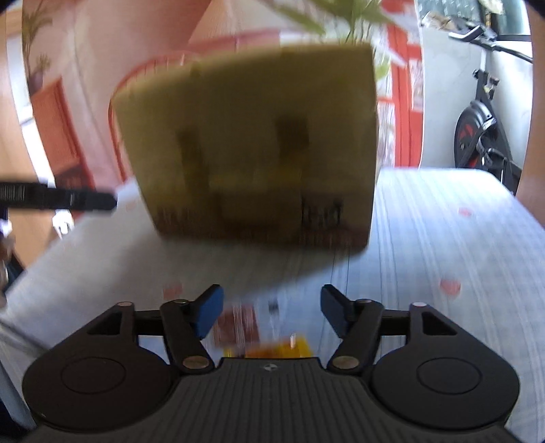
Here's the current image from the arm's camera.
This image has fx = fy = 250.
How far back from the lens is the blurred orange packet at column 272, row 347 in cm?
It's about 19.2 cm away.
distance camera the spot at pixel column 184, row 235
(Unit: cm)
Looks like 34.0 cm.
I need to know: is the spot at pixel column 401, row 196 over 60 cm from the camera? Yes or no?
no
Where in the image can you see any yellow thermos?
I'd need a view that shows the yellow thermos, and this one doesn't.
